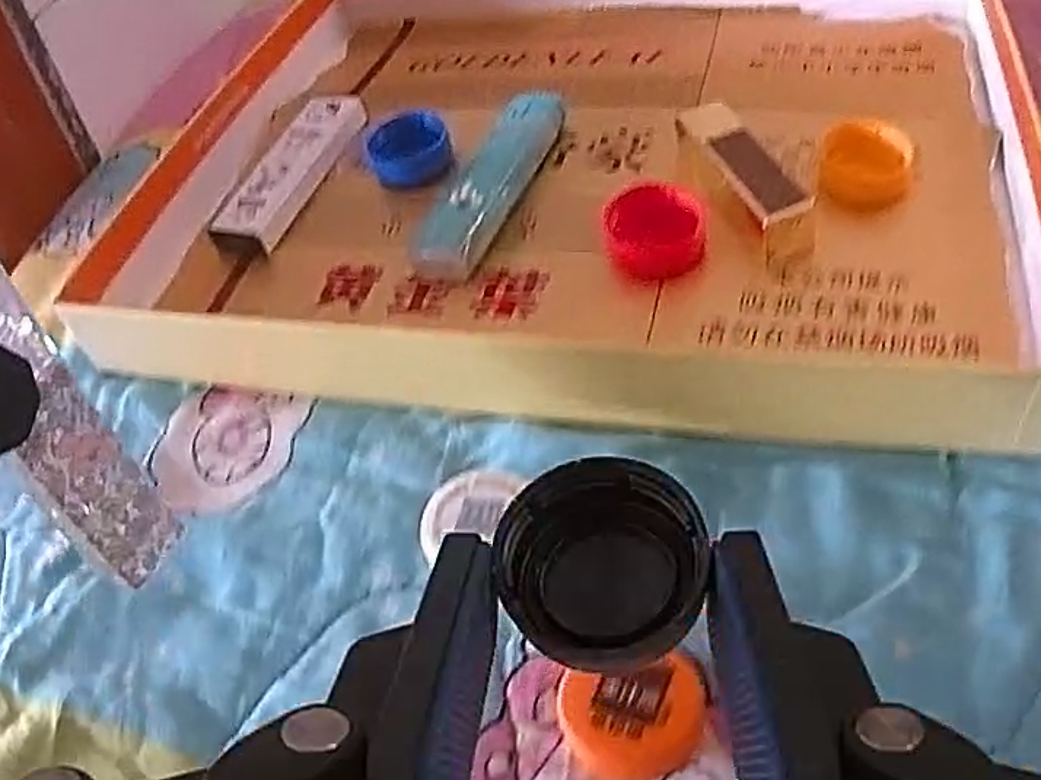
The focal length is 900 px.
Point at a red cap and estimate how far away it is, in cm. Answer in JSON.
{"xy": [652, 226], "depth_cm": 27.2}
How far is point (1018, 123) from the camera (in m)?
0.26
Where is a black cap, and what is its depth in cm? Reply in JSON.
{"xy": [602, 556], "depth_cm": 12.4}
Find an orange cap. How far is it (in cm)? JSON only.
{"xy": [627, 726], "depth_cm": 16.4}
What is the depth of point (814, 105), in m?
0.31
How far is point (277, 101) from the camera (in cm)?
36.1
